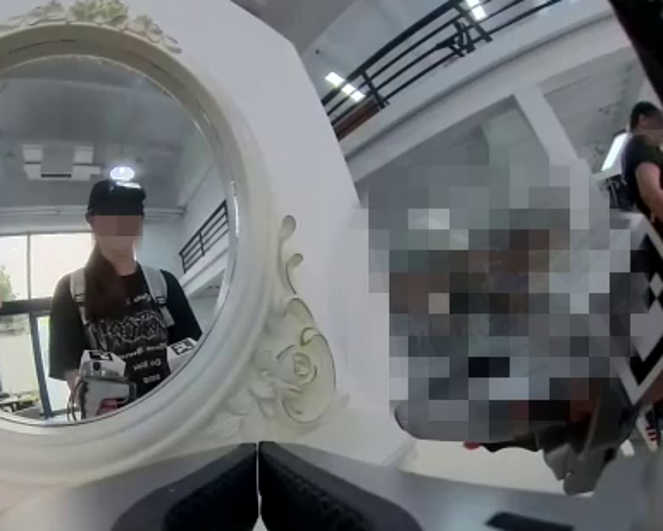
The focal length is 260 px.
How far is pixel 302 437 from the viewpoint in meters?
0.30

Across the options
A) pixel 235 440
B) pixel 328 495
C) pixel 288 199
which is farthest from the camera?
pixel 288 199

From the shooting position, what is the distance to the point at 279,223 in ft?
1.25

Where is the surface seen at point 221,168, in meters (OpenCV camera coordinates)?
(-0.161, -0.157, 0.376)

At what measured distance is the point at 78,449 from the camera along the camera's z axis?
10.9 centimetres

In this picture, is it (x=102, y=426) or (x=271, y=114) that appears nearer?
(x=102, y=426)

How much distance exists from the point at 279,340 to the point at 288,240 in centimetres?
15.1

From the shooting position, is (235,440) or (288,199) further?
(288,199)

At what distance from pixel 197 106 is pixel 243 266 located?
0.29 m

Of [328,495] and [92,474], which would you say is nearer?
[328,495]

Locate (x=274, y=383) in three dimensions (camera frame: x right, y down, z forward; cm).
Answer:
(-6.7, 14.8, 29.8)

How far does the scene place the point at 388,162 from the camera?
9.170 ft

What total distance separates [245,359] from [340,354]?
0.647 ft

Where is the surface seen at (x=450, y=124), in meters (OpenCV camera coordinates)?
(1.112, -1.286, 2.341)

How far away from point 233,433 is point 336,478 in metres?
0.24

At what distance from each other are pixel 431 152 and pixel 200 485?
325.5 centimetres

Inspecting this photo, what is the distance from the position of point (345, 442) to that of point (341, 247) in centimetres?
37.6

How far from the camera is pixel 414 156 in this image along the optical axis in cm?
281.9

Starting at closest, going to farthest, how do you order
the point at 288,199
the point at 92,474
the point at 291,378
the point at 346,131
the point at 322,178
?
1. the point at 92,474
2. the point at 291,378
3. the point at 288,199
4. the point at 322,178
5. the point at 346,131

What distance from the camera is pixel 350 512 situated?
0.05 m

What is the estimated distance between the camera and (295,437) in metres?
0.30

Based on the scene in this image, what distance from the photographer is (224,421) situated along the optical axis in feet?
0.77

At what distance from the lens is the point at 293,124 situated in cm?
58.9
